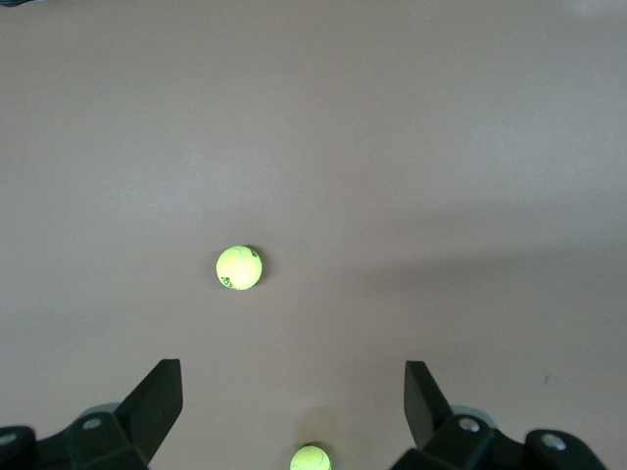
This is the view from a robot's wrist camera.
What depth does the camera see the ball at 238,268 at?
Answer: Around 57.5cm
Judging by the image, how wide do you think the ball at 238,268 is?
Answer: Around 6.8cm
